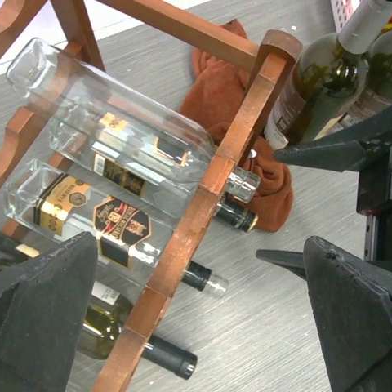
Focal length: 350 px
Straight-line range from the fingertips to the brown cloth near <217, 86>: 39 cm.
